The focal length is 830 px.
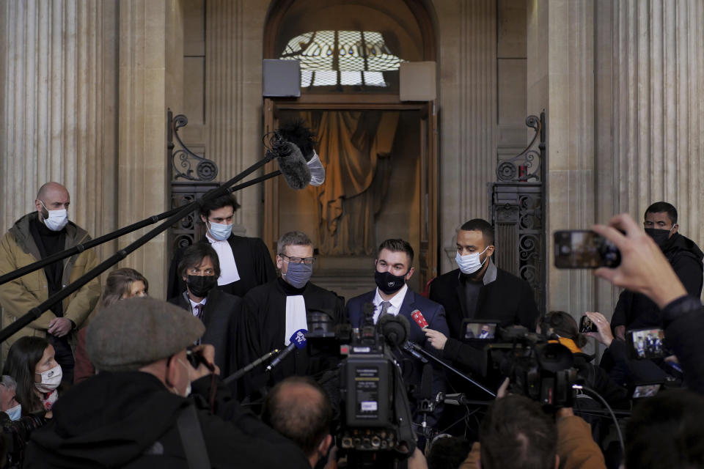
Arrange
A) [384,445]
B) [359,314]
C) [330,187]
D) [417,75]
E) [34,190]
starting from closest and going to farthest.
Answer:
[384,445], [359,314], [34,190], [417,75], [330,187]

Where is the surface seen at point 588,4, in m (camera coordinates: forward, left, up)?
(7.09, -2.02, 1.97)

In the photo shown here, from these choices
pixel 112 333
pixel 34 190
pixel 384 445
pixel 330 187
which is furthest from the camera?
pixel 330 187

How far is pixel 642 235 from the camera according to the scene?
5.98 ft

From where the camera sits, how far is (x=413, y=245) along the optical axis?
1338 cm

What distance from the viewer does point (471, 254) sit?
521cm

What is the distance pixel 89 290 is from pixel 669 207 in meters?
3.96

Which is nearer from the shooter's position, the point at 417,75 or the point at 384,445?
the point at 384,445

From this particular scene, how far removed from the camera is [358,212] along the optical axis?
13.8 m

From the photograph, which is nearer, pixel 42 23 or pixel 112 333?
pixel 112 333

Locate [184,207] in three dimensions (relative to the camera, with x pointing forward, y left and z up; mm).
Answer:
(3785, 763, 122)

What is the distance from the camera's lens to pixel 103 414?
87.2 inches

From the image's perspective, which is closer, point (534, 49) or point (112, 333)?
point (112, 333)

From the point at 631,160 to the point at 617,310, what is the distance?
4.95 feet

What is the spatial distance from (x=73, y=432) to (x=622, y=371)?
3.29m

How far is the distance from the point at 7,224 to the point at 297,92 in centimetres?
465

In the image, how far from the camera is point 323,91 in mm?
12148

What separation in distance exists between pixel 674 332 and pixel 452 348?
2391 mm

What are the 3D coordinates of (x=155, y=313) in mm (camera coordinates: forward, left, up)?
(2418, 573, -229)

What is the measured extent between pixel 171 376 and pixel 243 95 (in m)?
8.19

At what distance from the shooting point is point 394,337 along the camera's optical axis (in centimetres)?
337

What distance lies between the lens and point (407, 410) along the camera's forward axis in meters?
3.06

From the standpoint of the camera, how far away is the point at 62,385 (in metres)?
5.39
